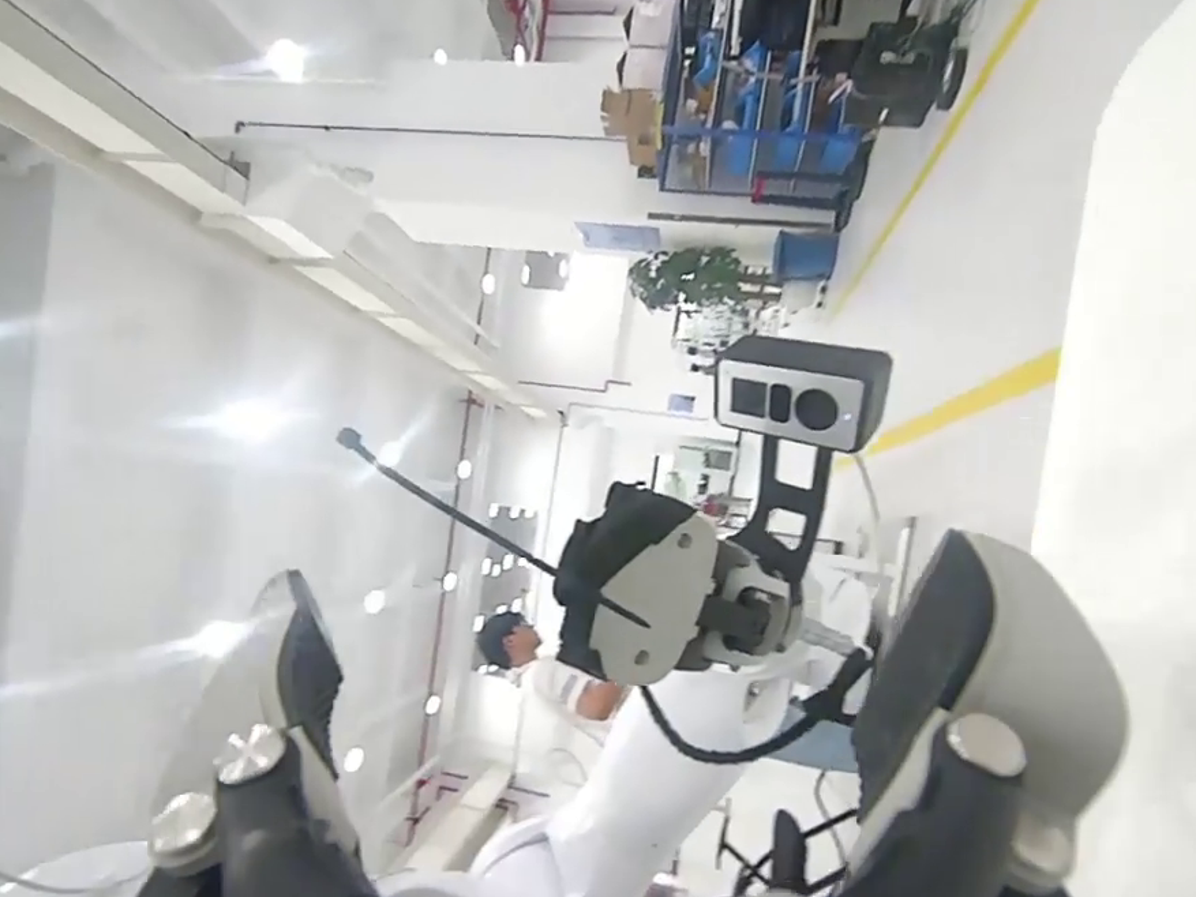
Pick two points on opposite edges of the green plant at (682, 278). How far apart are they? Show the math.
Actual span ≈ 111.3 cm
Edges: (629, 282), (747, 274)
Apparent span = √((747 − 629)² + (282 − 274)²) = 118 px
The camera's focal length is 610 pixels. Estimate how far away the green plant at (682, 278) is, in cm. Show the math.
Distance = focal length × actual span ÷ apparent span = 610 × 111.3 ÷ 118 = 575.4 cm
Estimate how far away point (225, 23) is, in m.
4.37
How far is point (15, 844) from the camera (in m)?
3.64
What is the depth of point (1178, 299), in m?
0.36
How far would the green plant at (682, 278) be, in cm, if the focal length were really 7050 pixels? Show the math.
Distance = focal length × actual span ÷ apparent span = 7050 × 111.3 ÷ 118 = 6649.7 cm
